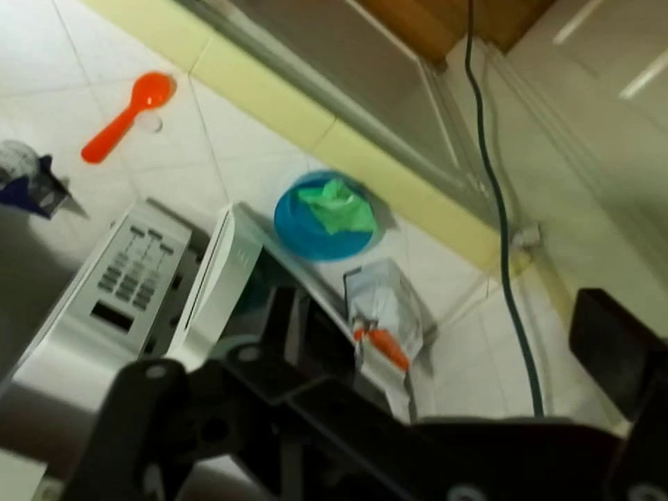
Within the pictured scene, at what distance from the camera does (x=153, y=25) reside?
51.4cm

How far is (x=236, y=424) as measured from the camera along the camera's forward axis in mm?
115

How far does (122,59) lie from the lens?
1.767ft

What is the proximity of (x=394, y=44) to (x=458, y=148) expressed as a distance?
0.532 m

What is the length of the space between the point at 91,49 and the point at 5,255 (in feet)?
1.104

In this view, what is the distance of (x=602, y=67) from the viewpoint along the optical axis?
104.2 cm

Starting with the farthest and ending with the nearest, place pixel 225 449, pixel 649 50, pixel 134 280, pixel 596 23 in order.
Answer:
pixel 596 23 > pixel 649 50 > pixel 134 280 > pixel 225 449

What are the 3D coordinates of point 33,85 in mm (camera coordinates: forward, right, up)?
(558, -326, 180)

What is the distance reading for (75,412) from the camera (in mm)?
489

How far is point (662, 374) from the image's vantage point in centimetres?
10.4

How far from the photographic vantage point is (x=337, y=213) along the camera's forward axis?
643 millimetres

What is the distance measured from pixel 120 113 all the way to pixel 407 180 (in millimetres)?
339

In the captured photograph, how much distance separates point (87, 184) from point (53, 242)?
0.377 ft

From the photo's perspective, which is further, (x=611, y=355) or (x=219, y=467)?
(x=219, y=467)

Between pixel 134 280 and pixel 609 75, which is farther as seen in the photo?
pixel 609 75

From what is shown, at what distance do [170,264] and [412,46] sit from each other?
1147 mm

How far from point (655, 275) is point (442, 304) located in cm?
27.1

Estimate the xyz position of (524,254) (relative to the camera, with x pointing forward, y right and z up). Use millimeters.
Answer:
(714, 267, -5)

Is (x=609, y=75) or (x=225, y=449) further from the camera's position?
(x=609, y=75)

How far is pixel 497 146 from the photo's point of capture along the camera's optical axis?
3.429 feet

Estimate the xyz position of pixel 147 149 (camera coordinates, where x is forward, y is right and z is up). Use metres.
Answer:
(0.601, -0.219, 0.119)

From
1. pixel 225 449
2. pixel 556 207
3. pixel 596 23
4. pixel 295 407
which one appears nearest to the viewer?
pixel 295 407

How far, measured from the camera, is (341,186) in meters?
0.609
